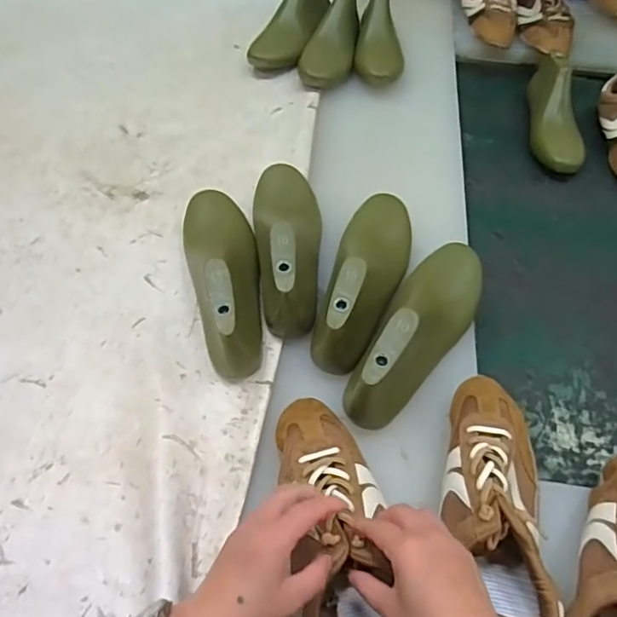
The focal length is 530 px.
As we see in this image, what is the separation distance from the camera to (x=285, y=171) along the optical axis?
2.366ft

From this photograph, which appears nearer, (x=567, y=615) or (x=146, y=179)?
(x=567, y=615)

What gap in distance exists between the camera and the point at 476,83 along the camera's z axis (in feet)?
3.465

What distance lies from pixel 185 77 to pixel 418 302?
62.5 centimetres

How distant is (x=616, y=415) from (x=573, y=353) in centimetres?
8.9

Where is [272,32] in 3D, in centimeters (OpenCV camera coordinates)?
(-6.5, -49.4, 94.4)

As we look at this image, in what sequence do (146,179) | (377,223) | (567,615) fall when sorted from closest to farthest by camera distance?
(567,615)
(377,223)
(146,179)

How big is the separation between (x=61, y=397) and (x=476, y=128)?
80.6 centimetres

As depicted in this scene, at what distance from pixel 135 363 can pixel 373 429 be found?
27.3cm

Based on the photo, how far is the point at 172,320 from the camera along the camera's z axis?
0.625m

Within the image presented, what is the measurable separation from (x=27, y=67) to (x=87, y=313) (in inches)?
22.48

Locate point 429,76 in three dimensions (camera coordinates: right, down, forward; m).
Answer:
(0.213, -0.409, 0.930)

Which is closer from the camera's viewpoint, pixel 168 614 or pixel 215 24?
pixel 168 614

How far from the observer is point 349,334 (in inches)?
22.46

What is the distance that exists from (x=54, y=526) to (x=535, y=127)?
2.985 feet

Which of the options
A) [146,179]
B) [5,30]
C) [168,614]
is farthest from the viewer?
[5,30]

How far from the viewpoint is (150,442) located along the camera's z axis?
20.85 inches

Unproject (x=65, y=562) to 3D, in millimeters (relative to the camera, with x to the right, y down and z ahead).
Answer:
(-218, 227, 473)

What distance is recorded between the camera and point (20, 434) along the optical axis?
53.8 centimetres

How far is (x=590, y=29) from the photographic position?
100.6 centimetres

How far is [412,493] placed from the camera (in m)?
0.520

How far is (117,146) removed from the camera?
0.811m

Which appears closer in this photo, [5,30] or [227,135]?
[227,135]
